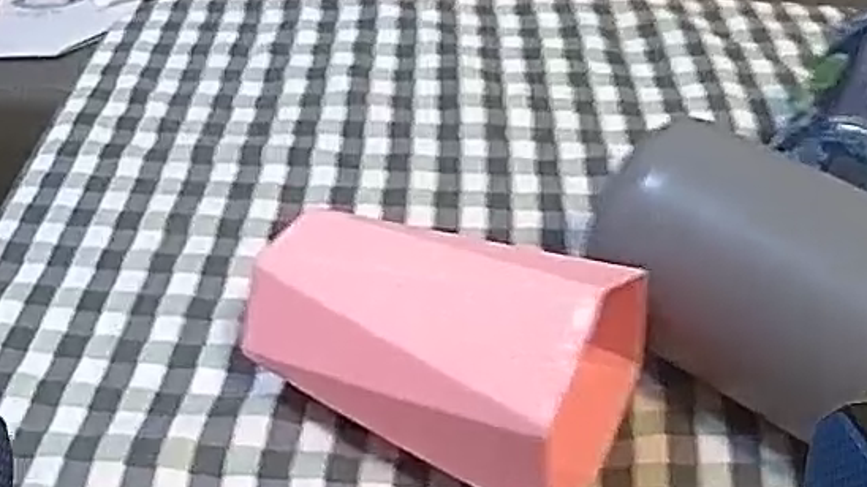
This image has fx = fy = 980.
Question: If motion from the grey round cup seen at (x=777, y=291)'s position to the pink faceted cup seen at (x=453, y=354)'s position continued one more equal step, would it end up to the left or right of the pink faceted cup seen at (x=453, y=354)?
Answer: Left.

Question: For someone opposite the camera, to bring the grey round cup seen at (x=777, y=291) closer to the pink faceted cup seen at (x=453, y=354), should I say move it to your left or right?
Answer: Right.

